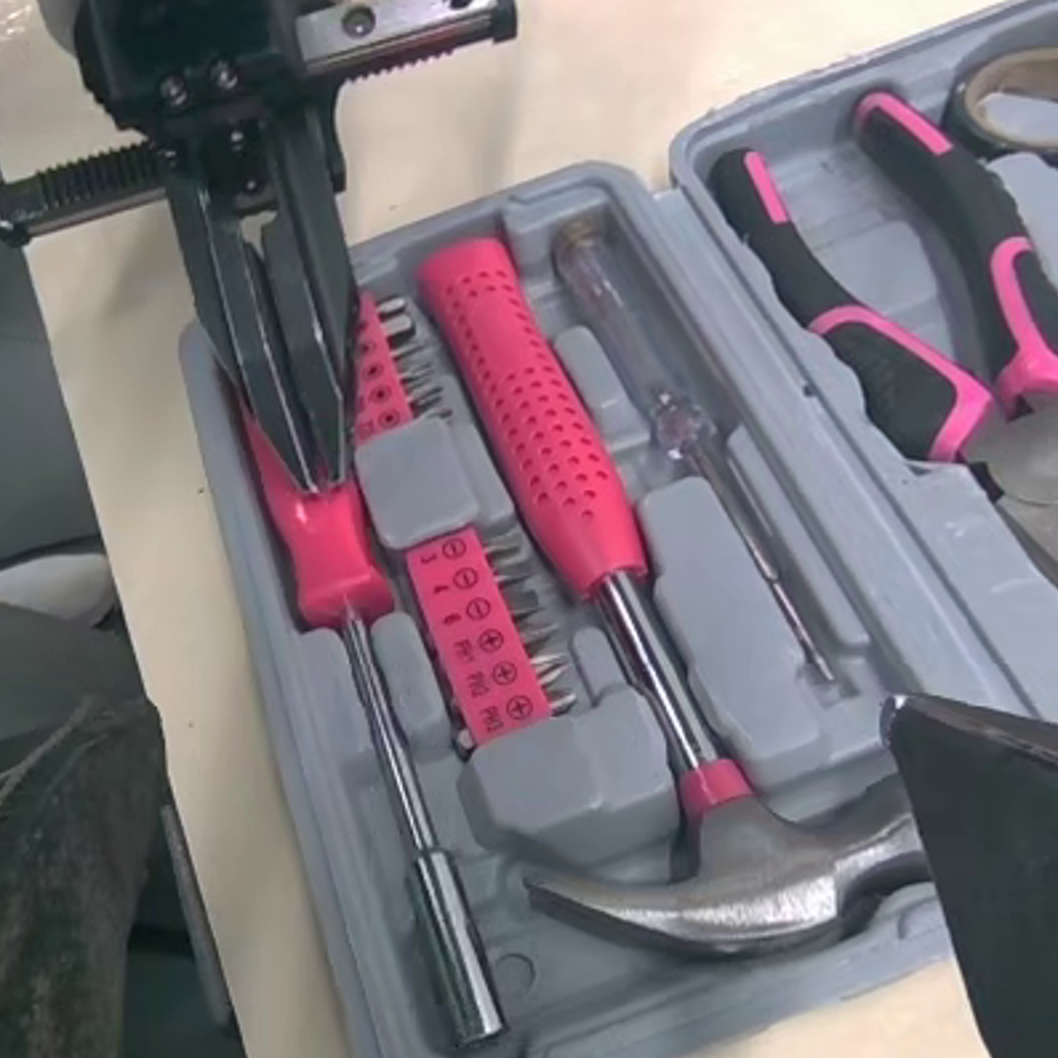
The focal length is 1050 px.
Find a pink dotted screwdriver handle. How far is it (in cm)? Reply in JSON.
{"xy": [547, 446], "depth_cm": 22.6}
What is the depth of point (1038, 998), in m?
0.076
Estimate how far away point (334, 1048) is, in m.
0.197
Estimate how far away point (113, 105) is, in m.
0.200
